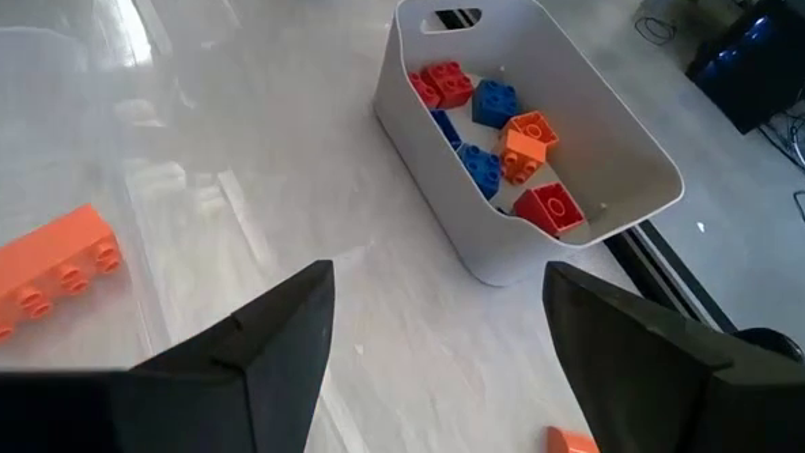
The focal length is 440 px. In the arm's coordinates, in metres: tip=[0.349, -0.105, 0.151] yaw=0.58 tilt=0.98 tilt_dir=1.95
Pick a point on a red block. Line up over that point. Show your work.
Red block: at (545, 206)
Going straight down, the gripper lands at: (334, 400)
Error right in the picture ≈ 0.120 m
Error up in the picture ≈ 0.114 m
Picture right, in the arm's axes = (cos(yaw), sin(yaw)) = (cos(0.58), sin(0.58)) = (0.836, 0.548)
Picture up, in the arm's axes = (-sin(yaw), cos(yaw)) = (-0.548, 0.836)
Move = error right × picture right + error up × picture up = 0.120 × (0.836, 0.548) + 0.114 × (-0.548, 0.836) = (0.038, 0.161) m
Target = tip + move = (0.349, -0.105) + (0.038, 0.161) = (0.387, 0.056) m
Length of the move = √(0.038² + 0.161²) = 0.165 m
Lined up to begin with (within 0.02 m)? 0.165 ≥ 0.02, so no
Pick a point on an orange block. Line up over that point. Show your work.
Orange block: at (40, 270)
Going straight down, the gripper lands at: (334, 400)
Error right in the picture ≈ -0.133 m
Error up in the picture ≈ 0.034 m
Picture right, in the arm's axes = (cos(yaw), sin(yaw)) = (cos(0.58), sin(0.58)) = (0.836, 0.548)
Picture up, in the arm's axes = (-sin(yaw), cos(yaw)) = (-0.548, 0.836)
Move = error right × picture right + error up × picture up = -0.133 × (0.836, 0.548) + 0.034 × (-0.548, 0.836) = (-0.130, -0.044) m
Target = tip + move = (0.349, -0.105) + (-0.130, -0.044) = (0.219, -0.149) m
Length of the move = √((-0.130)² + (-0.044)²) = 0.137 m
Lined up to begin with (within 0.02 m)? 0.137 ≥ 0.02, so no
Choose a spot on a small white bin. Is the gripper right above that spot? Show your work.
Small white bin: at (618, 173)
Going straight down, the gripper lands at: (334, 400)
Error right in the picture ≈ 0.188 m
Error up in the picture ≈ 0.155 m
Picture right, in the arm's axes = (cos(yaw), sin(yaw)) = (cos(0.58), sin(0.58)) = (0.836, 0.548)
Picture up, in the arm's axes = (-sin(yaw), cos(yaw)) = (-0.548, 0.836)
Move = error right × picture right + error up × picture up = 0.188 × (0.836, 0.548) + 0.155 × (-0.548, 0.836) = (0.072, 0.233) m
Target = tip + move = (0.349, -0.105) + (0.072, 0.233) = (0.421, 0.128) m
Length of the move = √(0.072² + 0.233²) = 0.244 m
Lined up (within 0.02 m)? 0.244 ≥ 0.02, so no
